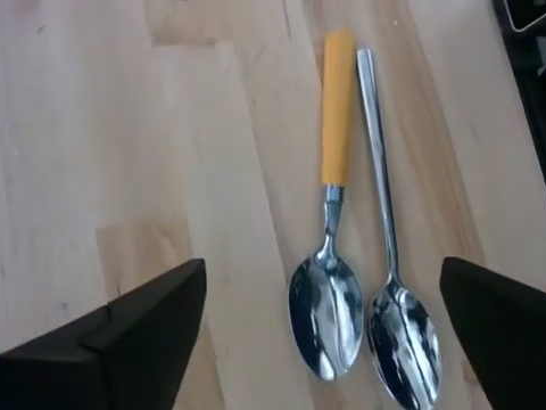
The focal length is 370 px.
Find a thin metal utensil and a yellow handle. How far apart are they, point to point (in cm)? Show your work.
Thin metal utensil: at (399, 329), depth ≈ 18.7 cm
Yellow handle: at (339, 52), depth ≈ 21.9 cm
Gap in the image plane ≈ 15.7 cm
Depth gap = 21.9 − 18.7 = 3.2 cm
Total distance = √(gap in the image plane² + depth gap²) = √(15.7² + 3.2²) = 16.0 cm
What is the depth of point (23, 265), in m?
0.17
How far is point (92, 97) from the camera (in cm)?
18.7
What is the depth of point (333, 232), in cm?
20.1
